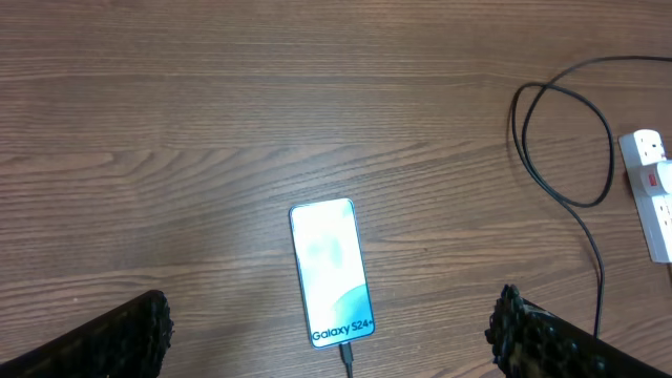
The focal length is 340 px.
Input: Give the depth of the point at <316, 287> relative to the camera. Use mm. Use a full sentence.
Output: The estimated depth of the point at <316, 287> from the camera is 379 mm.
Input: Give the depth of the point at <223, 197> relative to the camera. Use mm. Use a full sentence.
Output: The estimated depth of the point at <223, 197> from the camera is 377 mm.
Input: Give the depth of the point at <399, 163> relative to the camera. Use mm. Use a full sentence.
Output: The estimated depth of the point at <399, 163> from the camera is 442 mm.
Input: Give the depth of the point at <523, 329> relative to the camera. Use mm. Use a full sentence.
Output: The estimated depth of the point at <523, 329> from the camera is 85 mm.
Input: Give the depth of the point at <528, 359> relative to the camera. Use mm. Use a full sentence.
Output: The estimated depth of the point at <528, 359> from the camera is 83 mm.
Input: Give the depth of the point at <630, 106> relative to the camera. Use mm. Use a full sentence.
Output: The estimated depth of the point at <630, 106> from the camera is 576 mm.
